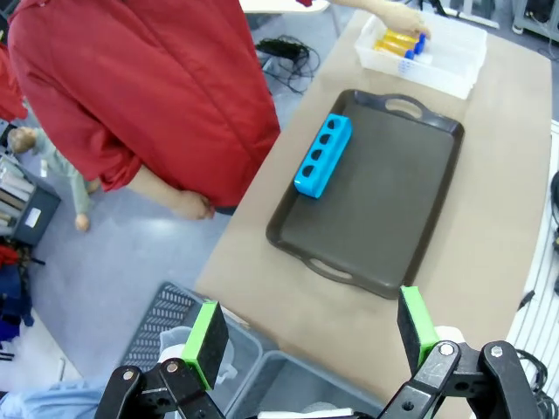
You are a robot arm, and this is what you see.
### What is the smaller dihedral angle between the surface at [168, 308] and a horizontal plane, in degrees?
87 degrees

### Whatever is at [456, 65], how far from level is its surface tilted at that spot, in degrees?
2 degrees

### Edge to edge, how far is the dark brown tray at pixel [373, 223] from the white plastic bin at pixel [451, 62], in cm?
4.4 cm

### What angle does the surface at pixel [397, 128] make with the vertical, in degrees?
88 degrees

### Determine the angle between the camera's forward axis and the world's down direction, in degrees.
26 degrees

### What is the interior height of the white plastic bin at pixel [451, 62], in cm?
7.0 cm

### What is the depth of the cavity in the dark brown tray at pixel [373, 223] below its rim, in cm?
2.4 cm

